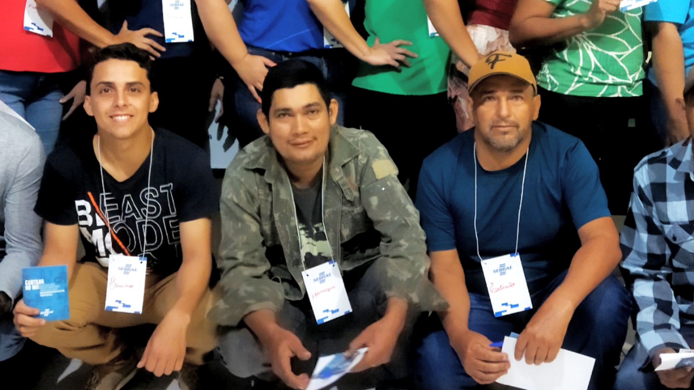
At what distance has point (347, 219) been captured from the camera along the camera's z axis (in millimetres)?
2397

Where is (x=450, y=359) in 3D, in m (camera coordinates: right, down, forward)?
(0.28, 0.44, 2.27)

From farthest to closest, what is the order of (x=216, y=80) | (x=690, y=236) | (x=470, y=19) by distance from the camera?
(x=216, y=80)
(x=470, y=19)
(x=690, y=236)

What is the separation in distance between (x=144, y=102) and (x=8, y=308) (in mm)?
692

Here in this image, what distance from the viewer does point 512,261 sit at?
7.39 feet

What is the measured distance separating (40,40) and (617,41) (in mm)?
1956

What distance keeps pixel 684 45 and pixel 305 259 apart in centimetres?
139

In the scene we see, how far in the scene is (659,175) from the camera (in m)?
2.18

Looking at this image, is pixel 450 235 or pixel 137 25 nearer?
pixel 450 235

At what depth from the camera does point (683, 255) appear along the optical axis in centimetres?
218

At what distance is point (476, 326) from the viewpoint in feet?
7.73

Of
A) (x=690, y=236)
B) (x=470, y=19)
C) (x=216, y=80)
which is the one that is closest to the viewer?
(x=690, y=236)

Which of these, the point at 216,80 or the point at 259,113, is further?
the point at 216,80

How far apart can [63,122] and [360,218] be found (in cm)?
130

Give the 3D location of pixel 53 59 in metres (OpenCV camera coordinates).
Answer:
(-1.03, -0.48, 2.93)

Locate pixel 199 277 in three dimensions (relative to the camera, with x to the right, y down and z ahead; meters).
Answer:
(-0.41, 0.23, 2.39)

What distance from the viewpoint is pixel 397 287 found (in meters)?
2.23

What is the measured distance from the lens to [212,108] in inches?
128

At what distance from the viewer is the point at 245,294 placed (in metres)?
2.29

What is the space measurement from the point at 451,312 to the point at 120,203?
103 centimetres

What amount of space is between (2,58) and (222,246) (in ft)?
3.80

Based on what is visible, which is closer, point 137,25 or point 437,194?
point 437,194

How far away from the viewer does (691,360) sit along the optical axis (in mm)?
1984
